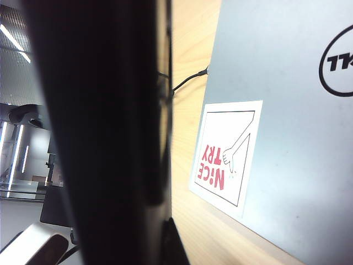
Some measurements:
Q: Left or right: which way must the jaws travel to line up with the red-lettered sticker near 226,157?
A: right
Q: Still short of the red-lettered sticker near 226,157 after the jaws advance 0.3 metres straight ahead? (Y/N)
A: N
